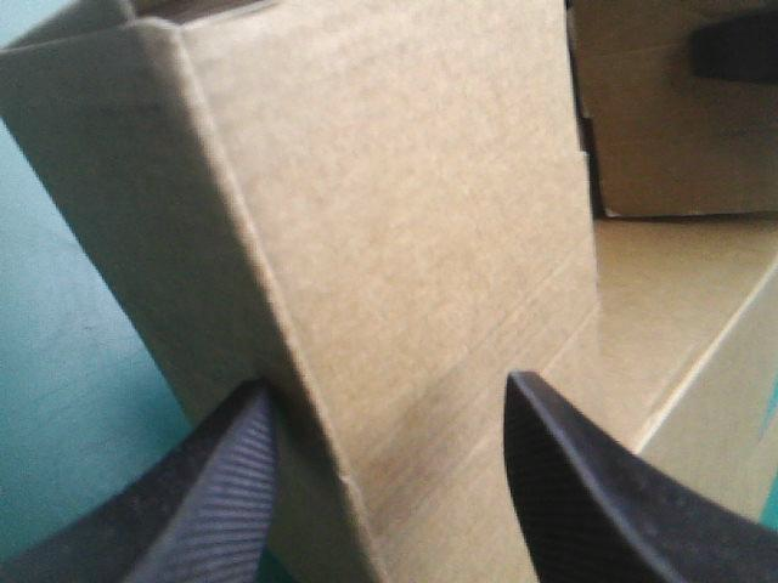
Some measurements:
Prompt: pointing at the box near (401,243): required horizontal and vertical move
Response: right 2 mm and up 33 mm

Prompt: How far must I push the gripper forward so the fingertips line up with the box near (401,243)?
Response: approx. 13 mm

